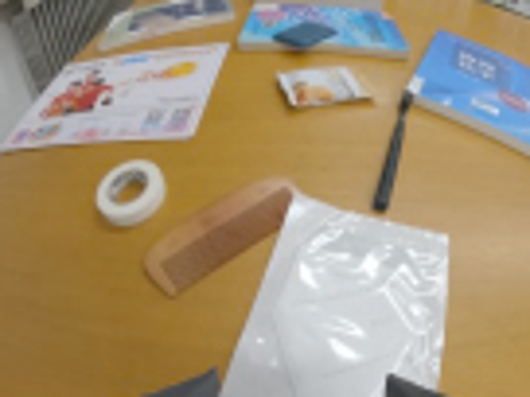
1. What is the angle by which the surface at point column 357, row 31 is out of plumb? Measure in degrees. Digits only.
89
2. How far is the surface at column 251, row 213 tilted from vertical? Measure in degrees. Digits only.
83
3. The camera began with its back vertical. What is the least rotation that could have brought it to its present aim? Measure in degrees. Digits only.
51
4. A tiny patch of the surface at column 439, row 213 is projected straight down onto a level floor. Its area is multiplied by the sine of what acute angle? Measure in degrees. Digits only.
90
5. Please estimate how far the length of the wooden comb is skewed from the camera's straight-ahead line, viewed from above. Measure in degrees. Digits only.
58
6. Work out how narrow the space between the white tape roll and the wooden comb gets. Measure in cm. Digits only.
3
